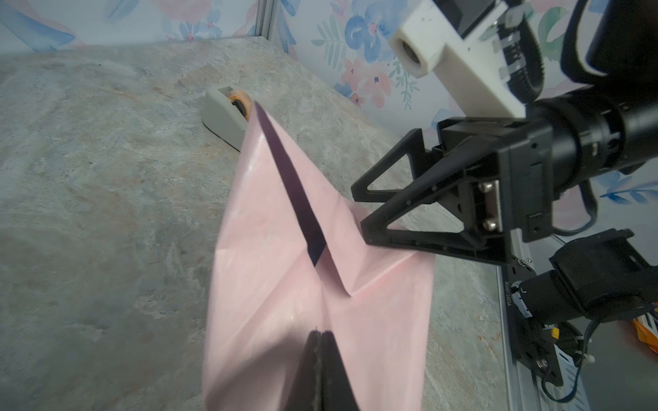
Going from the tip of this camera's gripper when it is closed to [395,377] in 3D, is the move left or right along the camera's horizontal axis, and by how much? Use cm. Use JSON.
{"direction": "right", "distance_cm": 3.6}

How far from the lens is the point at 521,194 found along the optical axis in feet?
0.386

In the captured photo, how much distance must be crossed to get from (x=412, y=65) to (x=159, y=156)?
0.292 meters

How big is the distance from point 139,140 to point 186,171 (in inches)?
2.71

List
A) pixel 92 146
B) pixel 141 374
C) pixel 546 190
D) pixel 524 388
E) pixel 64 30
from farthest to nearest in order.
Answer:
pixel 64 30 → pixel 524 388 → pixel 92 146 → pixel 141 374 → pixel 546 190

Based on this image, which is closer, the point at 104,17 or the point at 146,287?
the point at 146,287

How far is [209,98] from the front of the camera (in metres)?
0.314

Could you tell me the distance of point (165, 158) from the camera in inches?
11.18

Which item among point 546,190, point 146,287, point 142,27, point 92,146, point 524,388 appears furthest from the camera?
point 142,27

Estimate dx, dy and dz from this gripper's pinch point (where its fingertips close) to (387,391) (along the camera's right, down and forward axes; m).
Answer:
(0.031, 0.029, 0.015)

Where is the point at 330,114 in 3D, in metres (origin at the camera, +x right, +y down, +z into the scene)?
(0.015, -0.199, 0.513)

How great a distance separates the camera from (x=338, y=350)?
0.079 metres

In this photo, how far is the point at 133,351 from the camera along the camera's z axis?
0.575 ft

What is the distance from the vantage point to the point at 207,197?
10.85 inches

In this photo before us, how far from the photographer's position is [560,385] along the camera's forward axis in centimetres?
30.7

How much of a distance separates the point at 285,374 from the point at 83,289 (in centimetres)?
20.0

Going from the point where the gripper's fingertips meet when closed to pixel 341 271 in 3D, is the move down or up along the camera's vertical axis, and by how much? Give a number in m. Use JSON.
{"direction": "up", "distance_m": 0.019}

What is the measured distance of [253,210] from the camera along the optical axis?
0.291 ft

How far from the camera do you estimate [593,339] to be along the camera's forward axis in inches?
14.95

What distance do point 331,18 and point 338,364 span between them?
27.60 inches

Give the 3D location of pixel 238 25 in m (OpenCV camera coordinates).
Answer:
(-0.218, -0.439, 0.585)

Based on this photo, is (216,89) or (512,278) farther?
(512,278)

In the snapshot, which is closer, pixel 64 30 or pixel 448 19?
pixel 448 19

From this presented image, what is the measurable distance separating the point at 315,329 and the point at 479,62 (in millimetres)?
161

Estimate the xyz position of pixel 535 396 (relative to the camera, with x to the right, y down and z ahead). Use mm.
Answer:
(270, 222, 293)

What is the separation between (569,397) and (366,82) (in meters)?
0.651

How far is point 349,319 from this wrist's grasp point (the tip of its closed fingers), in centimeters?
2.9
